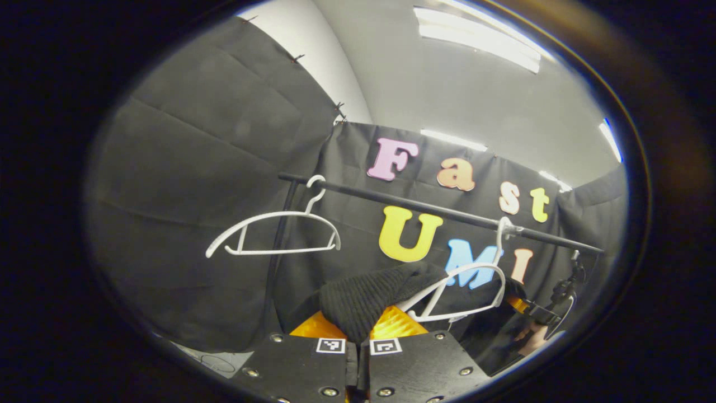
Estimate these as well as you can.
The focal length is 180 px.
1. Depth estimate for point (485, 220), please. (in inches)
10.2 in
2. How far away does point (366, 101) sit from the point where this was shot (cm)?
270.7 cm
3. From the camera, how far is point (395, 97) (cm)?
241.5 cm
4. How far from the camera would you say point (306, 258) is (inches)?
38.6 in
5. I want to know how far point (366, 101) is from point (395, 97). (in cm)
56.9 cm
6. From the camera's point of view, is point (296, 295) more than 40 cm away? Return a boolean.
true
